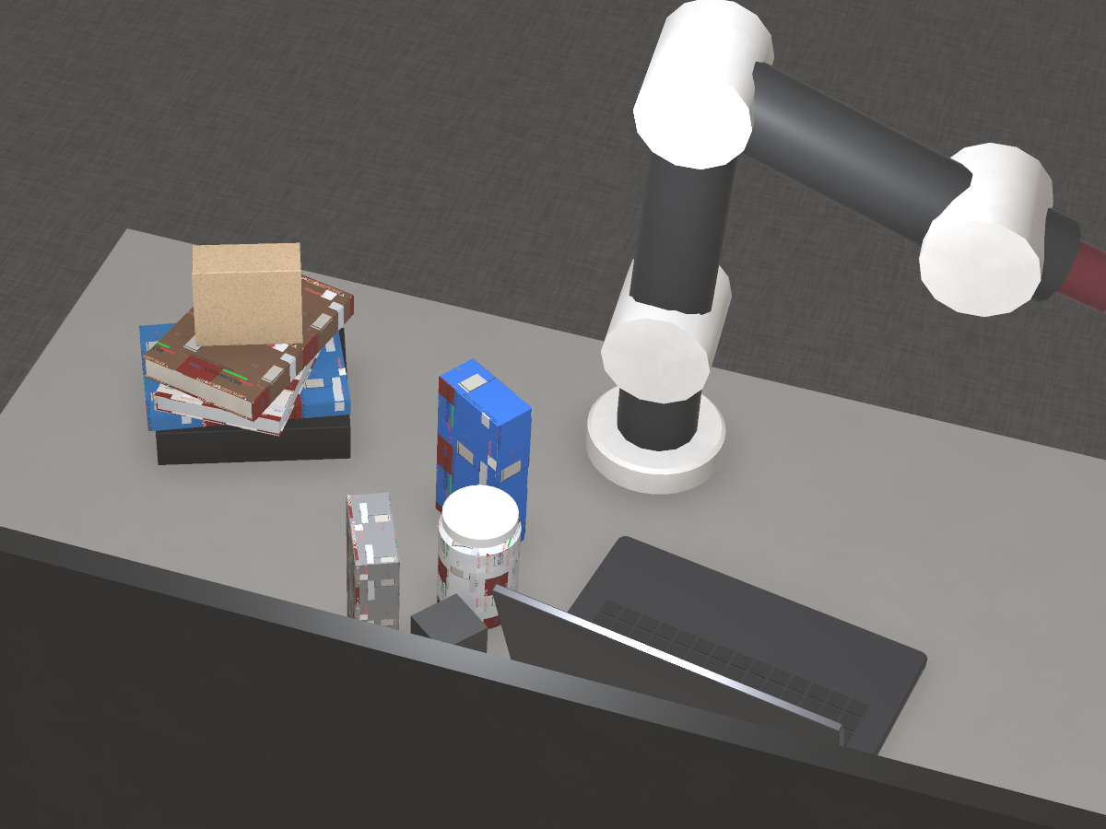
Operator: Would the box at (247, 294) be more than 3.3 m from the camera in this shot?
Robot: no
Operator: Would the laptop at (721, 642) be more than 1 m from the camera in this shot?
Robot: yes
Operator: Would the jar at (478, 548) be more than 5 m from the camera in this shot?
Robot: no
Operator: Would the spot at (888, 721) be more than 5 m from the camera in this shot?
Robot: no
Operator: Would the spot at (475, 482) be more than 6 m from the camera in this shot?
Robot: no
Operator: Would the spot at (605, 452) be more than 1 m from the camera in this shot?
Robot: yes
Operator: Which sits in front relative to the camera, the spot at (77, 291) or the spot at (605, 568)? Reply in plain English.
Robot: The spot at (605, 568) is in front.
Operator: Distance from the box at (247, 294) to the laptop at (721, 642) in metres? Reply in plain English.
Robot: About 0.56 m.
